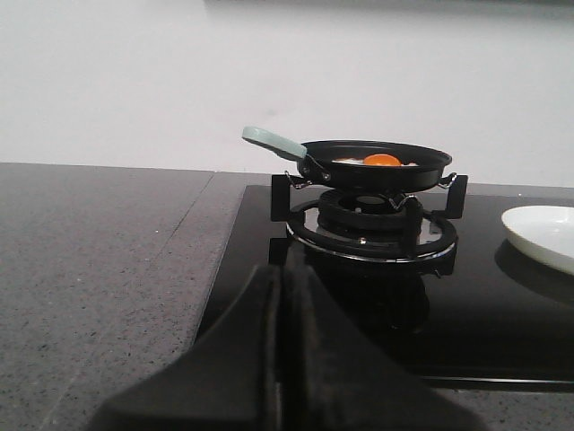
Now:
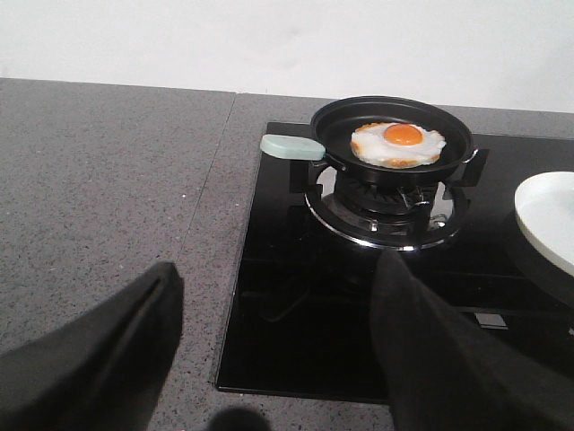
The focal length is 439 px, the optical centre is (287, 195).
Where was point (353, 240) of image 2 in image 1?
[341, 255]
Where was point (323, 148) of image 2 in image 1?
[305, 147]
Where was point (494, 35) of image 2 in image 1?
[452, 112]
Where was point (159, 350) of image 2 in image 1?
on the gripper
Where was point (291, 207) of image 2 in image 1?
[273, 239]
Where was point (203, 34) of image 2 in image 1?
[184, 115]
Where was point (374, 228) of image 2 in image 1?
[363, 241]
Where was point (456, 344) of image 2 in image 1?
on the gripper
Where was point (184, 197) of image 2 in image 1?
[156, 231]
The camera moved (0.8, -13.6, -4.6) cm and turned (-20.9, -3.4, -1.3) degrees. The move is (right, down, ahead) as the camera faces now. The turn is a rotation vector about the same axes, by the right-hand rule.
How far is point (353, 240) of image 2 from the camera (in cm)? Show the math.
Same point in image 1: (341, 255)
Lens distortion: small
Corrected for the turn = (341, 255) rotated by (20.9, 3.4, 1.3) degrees = (370, 94)
Parallax in y = 94 - 240 = -146 px
Pixels from centre = 94 - 195 = -101 px
Depth = (focal length × move down - pixels from centre × move ahead) / parallax = (439 × (-13.6) - (-101) × (-4.6)) / (-146) = (-5970.4 - 464.6) / (-146) = -6435 / (-146) = 44.1 cm
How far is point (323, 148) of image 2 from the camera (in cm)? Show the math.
Same point in image 1: (305, 147)
Lens distortion: small
Corrected for the turn = (305, 147) rotated by (20.9, 3.4, 1.3) degrees = (338, -30)
Parallax in y = -30 - 148 = -178 px
Pixels from centre = -30 - 195 = -225 px
Depth = (focal length × move down - pixels from centre × move ahead) / parallax = (439 × (-13.6) - (-225) × (-4.6)) / (-178) = (-5970.4 - 1035) / (-178) = -7005.4 / (-178) = 39.4 cm
